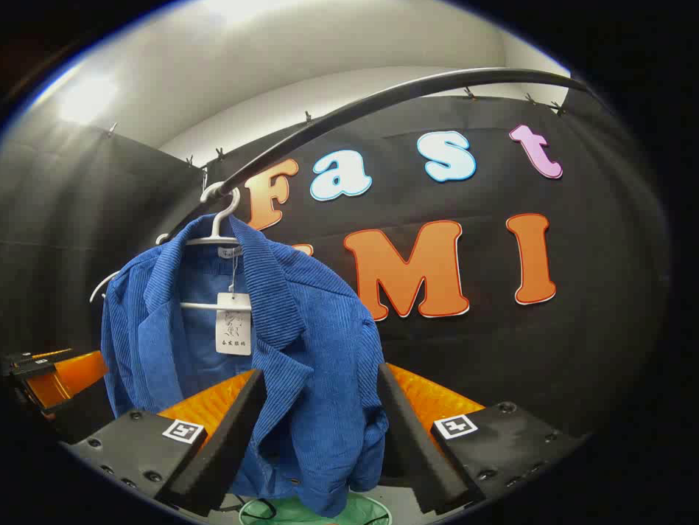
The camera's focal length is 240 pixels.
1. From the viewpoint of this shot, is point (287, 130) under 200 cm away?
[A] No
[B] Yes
B
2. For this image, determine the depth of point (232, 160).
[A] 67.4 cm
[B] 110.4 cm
B
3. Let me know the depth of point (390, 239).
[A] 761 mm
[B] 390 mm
A
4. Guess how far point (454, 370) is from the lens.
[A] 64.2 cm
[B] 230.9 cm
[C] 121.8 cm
A
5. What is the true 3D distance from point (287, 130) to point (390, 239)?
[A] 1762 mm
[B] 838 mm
B
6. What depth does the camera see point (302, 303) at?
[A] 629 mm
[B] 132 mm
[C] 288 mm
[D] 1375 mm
C
